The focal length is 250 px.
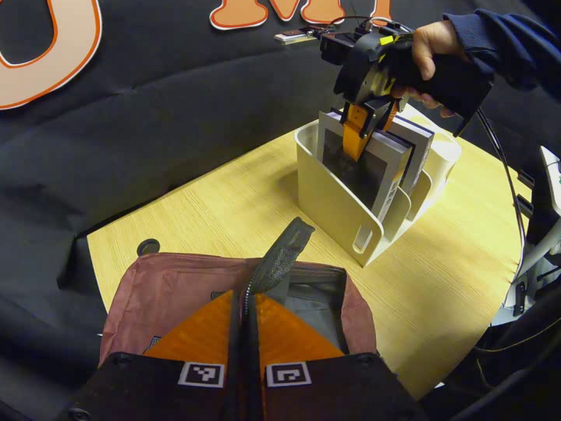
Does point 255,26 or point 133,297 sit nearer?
point 133,297

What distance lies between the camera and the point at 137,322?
0.27m

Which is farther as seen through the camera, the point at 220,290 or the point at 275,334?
the point at 220,290

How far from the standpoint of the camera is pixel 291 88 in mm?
530

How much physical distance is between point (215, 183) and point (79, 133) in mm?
350

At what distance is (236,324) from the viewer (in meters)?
0.11

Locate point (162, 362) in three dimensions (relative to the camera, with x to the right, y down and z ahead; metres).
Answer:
(-0.036, 0.061, 0.064)

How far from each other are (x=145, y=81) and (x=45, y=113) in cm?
17.9

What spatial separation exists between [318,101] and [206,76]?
373 millimetres

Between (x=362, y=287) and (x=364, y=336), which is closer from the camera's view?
(x=364, y=336)

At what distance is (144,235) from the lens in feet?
1.60

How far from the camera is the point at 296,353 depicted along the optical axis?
0.278ft

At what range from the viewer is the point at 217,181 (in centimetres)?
59.6

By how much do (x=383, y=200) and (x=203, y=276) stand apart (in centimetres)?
29.3

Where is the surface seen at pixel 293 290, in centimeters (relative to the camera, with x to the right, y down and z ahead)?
(2.4, 13.7, 35.8)

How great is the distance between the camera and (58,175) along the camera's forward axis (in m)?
0.32

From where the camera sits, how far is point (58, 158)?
0.30 meters

